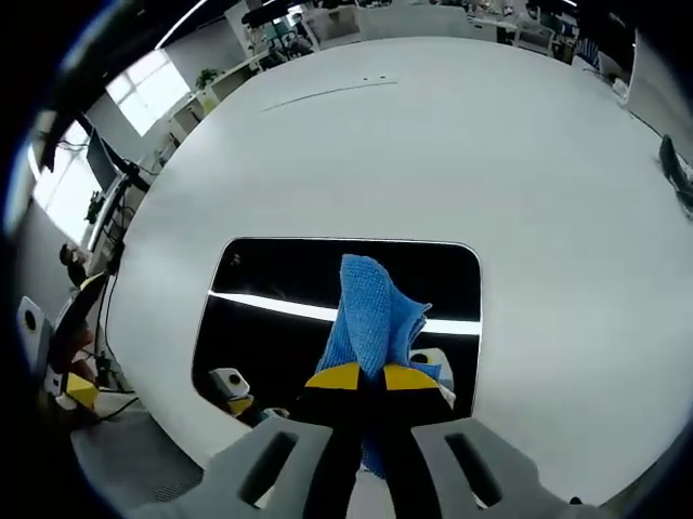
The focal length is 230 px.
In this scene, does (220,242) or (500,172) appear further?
(220,242)

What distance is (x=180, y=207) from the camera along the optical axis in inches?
11.73

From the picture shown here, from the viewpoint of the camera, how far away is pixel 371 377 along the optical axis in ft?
0.315

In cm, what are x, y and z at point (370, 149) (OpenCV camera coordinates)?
(1.1, -12.2, 22.2)

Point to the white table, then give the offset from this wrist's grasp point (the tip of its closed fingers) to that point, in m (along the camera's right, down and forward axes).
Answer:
(455,151), offset (0.084, -0.167, 0.068)

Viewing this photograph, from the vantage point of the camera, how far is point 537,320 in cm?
11.7

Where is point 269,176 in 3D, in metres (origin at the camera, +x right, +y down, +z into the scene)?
(-0.111, -0.105, 0.247)

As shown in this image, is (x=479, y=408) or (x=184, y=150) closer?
(x=479, y=408)

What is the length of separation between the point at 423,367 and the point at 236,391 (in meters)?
0.143

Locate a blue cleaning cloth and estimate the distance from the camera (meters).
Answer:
(371, 316), 0.111 meters

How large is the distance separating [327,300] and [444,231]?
0.099 metres

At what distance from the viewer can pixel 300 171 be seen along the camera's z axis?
0.768 feet

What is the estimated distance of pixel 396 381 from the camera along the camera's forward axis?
0.285ft

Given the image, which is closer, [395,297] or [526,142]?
[395,297]

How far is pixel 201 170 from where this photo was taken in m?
0.334

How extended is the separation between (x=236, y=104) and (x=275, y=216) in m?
0.633

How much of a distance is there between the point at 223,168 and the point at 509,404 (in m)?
0.451

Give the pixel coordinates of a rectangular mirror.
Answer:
(282, 314)

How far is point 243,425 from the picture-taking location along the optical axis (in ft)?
0.427

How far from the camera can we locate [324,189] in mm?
210
